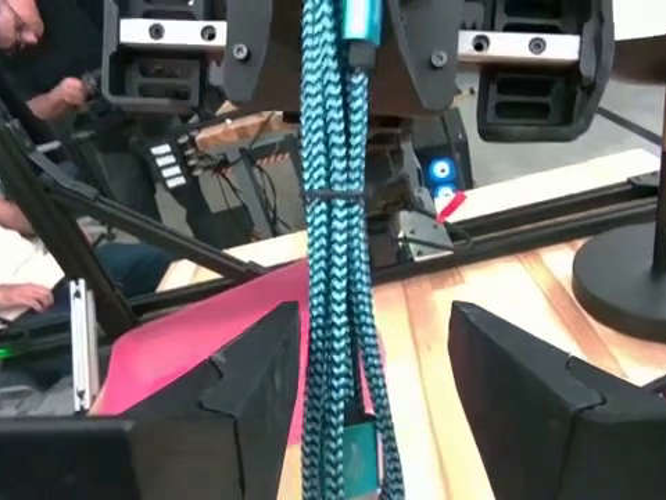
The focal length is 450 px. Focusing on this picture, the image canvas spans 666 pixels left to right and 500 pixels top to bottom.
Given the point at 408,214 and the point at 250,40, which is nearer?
the point at 250,40

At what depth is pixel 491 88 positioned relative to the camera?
0.561 ft

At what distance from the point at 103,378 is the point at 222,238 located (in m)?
1.27

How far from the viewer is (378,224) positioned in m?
0.53

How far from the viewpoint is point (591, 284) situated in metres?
0.42

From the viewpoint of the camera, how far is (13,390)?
4.288 ft

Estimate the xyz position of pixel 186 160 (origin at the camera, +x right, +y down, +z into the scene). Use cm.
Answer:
(-52.8, -32.3, 164.0)

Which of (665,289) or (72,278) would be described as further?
(72,278)

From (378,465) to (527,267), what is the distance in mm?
457

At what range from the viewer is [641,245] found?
1.467 feet

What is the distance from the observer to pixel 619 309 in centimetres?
39.1

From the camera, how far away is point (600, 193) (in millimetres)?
561

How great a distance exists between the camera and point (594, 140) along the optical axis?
98.50 inches

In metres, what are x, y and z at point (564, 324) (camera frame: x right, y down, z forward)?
(0.219, 0.070, 0.426)

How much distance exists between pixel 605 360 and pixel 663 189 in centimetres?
15.2

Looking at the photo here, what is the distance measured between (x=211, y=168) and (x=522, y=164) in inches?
62.14

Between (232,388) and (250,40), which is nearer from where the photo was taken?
(232,388)

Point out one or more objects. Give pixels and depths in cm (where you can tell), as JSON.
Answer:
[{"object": "teal braided cable", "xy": [336, 278]}, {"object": "teal connector", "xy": [360, 21], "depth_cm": 9.9}]
